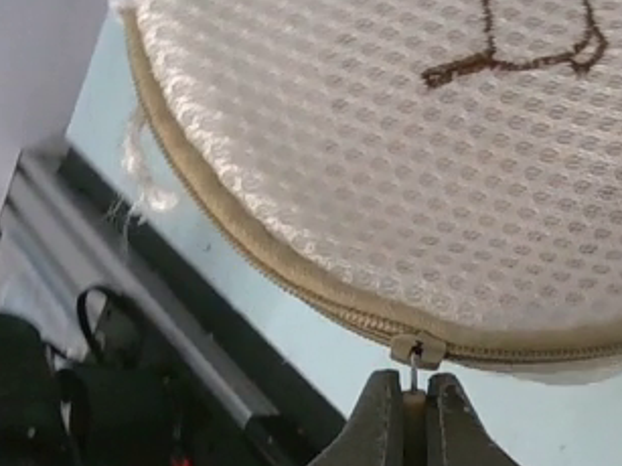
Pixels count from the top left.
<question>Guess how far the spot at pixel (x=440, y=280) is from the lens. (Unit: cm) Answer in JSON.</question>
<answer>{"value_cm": 13.8}</answer>
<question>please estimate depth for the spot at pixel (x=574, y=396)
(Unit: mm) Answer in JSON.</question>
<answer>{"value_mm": 285}</answer>
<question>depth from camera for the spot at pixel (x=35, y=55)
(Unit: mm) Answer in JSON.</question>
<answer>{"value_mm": 660}</answer>
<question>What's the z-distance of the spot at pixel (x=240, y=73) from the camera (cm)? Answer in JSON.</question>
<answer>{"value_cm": 15.3}</answer>
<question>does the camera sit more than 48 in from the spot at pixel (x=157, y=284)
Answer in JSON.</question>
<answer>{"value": false}</answer>
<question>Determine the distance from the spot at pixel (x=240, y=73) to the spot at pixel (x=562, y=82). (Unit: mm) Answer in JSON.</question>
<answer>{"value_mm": 61}</answer>
